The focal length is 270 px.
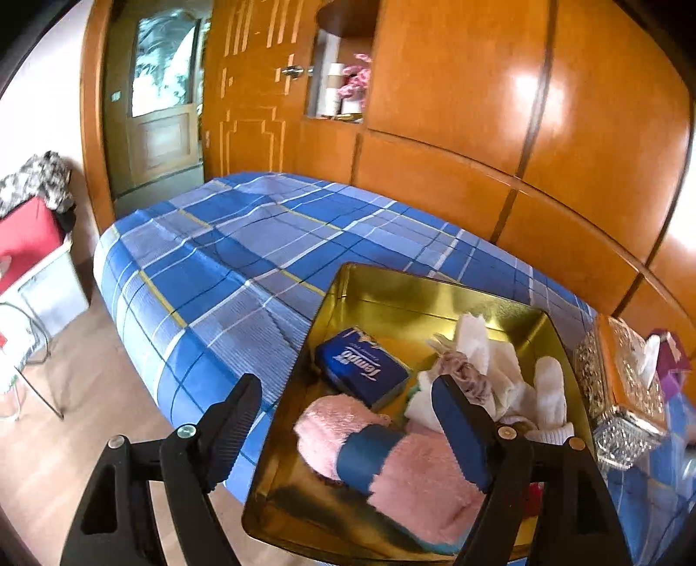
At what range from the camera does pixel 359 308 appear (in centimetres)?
31.6

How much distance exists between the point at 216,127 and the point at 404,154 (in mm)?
1425

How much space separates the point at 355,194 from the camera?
0.604m

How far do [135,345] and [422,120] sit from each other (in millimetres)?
670

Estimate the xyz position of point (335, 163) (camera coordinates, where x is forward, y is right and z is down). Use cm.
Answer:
(65.8, -2.9, -38.6)

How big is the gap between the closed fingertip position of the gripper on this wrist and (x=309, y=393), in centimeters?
10.8

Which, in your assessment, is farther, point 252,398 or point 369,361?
point 369,361

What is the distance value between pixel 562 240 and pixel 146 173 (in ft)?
11.790

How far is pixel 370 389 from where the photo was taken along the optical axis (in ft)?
0.662

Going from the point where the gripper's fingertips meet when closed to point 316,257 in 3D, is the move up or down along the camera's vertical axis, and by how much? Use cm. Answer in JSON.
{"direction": "up", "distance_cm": 10.4}

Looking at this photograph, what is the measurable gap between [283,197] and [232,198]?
116 mm

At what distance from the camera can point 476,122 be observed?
410 mm

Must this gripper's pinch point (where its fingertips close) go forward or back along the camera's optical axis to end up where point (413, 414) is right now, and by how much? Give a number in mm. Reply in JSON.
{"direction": "forward", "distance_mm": 39}

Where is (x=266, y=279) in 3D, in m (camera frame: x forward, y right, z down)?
(0.335, -0.102, -0.033)

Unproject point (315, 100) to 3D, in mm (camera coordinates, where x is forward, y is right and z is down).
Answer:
(983, -142, -956)

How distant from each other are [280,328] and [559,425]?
0.973ft

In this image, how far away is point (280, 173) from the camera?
69.5 centimetres

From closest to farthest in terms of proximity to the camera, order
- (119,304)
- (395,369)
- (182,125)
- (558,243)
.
(395,369) → (119,304) → (558,243) → (182,125)

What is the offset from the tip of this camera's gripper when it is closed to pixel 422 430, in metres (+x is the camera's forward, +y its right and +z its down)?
(0.034, 0.052, 0.051)

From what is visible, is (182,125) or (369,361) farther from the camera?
(182,125)

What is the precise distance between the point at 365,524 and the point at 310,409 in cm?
10.2

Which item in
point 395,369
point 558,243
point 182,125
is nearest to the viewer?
point 395,369

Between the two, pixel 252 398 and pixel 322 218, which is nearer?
pixel 252 398

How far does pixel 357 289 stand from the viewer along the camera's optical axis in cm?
31.4

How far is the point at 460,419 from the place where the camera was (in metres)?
0.080

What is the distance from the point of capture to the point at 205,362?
23.5 centimetres

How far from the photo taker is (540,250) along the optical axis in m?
0.468
